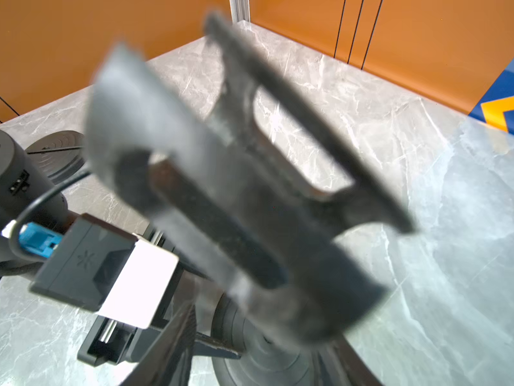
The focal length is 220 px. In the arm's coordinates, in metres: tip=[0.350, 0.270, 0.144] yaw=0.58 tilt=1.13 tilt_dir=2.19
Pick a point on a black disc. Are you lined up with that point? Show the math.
Black disc: pixel (59, 164)
Spot straight below the gripper: (263, 339)
Offset right in the image ≈ -0.308 m
Offset up in the image ≈ 0.212 m
Image right, in the arm's axes = (cos(yaw), sin(yaw)) = (cos(0.58), sin(0.58)) = (0.836, 0.548)
Image up, in the arm's axes = (-sin(yaw), cos(yaw)) = (-0.548, 0.836)
Move = offset right * image right + offset up * image up = -0.308 * (0.836, 0.548) + 0.212 * (-0.548, 0.836) = (-0.374, 0.008) m
Target = tip + move = (0.350, 0.270) + (-0.374, 0.008) = (-0.024, 0.278) m
Distance to move = sqrt((-0.374)^2 + 0.008^2) = 0.374 m
Lined up (within 0.02 m)? 0.374 >= 0.02, so no
